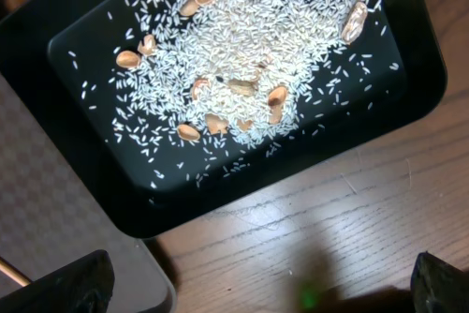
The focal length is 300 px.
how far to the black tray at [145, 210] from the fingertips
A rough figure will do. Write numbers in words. twenty-one centimetres
